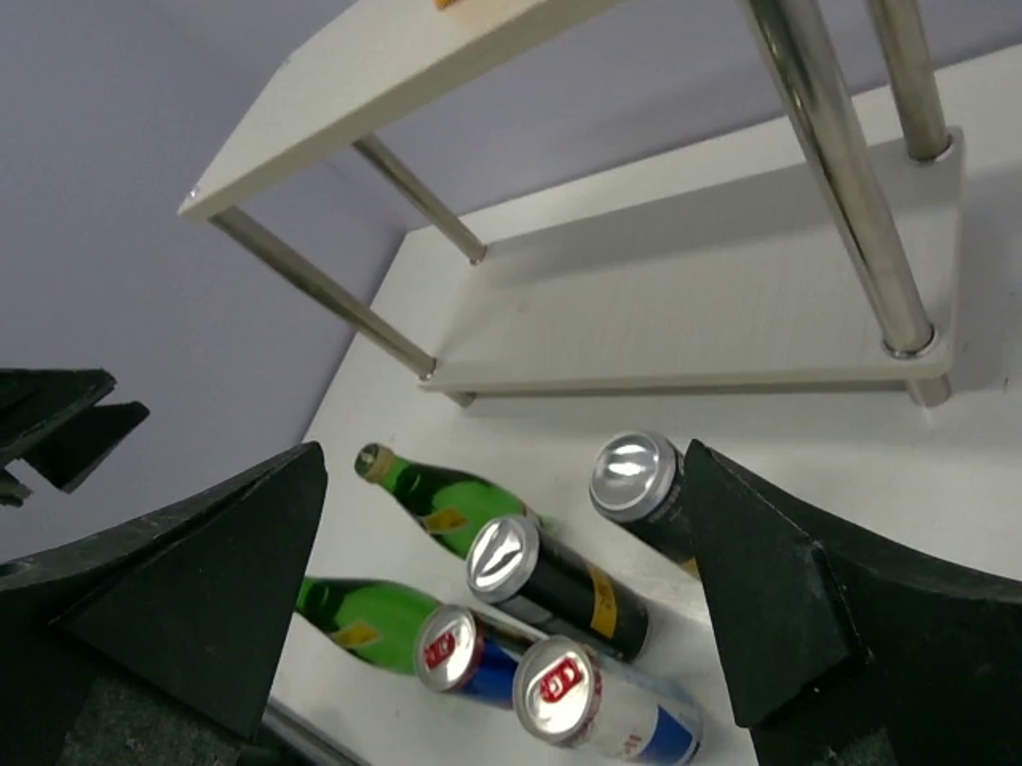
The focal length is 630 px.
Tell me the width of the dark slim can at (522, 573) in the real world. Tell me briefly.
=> Something like 50 mm.
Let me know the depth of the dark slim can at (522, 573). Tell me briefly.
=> Around 361 mm.
